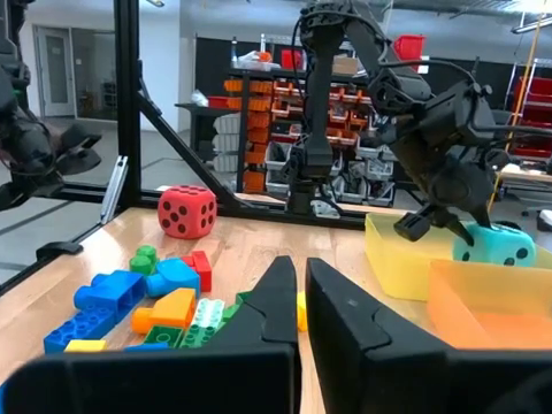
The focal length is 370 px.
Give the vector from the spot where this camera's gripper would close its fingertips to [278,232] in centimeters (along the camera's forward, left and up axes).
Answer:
(60.3, 0.3, -3.0)

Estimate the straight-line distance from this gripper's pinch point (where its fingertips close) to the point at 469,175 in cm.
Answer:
44.5

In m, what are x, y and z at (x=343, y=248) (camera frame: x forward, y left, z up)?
(0.665, -0.119, -0.075)

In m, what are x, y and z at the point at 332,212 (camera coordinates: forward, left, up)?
(0.797, -0.121, -0.011)

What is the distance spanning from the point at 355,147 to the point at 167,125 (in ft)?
5.757

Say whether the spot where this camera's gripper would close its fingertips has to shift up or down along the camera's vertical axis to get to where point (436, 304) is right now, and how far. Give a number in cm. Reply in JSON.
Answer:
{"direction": "down", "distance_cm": 10.0}

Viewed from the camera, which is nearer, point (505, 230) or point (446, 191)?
point (446, 191)

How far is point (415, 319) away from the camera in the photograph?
1.540 ft

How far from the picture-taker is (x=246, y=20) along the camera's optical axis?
4.128m

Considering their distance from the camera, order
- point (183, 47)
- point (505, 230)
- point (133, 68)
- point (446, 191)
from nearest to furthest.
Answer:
point (446, 191) → point (505, 230) → point (133, 68) → point (183, 47)

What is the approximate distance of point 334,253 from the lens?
2.116 feet

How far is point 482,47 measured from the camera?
13.936ft

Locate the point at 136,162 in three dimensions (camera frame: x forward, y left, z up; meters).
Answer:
(0.759, 0.288, 0.091)

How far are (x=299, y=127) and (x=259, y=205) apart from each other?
1.773 meters

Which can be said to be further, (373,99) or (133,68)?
(133,68)

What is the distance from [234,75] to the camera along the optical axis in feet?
8.511

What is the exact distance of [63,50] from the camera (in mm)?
4676

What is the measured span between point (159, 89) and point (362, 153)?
10.052 feet

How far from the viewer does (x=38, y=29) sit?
4578mm

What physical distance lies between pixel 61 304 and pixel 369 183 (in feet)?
6.946

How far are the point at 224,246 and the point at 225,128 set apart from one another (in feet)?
7.559

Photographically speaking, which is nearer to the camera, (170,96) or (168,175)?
(168,175)

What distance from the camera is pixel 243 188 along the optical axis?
2808 mm

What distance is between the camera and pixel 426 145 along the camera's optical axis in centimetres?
50.3

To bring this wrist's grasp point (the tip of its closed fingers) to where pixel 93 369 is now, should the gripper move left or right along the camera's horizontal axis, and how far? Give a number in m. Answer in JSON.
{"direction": "left", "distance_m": 0.026}

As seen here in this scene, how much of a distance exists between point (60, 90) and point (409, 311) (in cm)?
547.7

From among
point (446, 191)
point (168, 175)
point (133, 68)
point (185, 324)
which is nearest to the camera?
point (185, 324)
